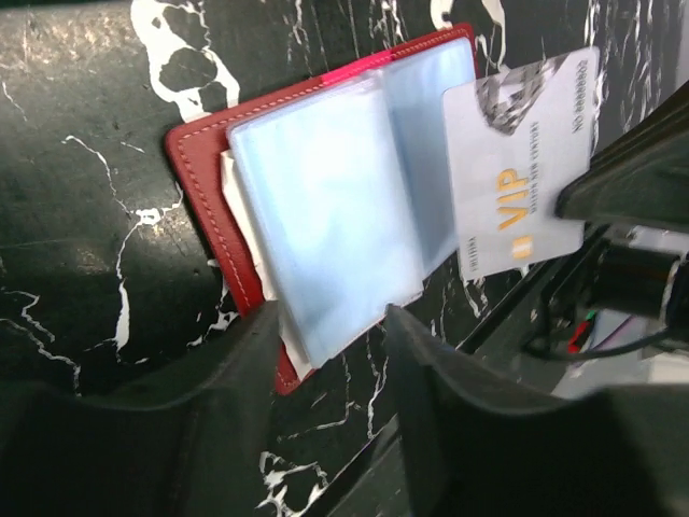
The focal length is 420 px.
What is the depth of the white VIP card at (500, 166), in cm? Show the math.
True size ≈ 5.4 cm
Edges: (451, 172), (589, 157)
Size in pixels = √((589 - 451)² + (172 - 157)²) = 139 px
Depth = focal length · true size / size in pixels = 420 · 5.4 / 139 = 16.3 cm
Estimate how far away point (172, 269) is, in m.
0.128
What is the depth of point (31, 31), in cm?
9.6
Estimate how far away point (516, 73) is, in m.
0.142
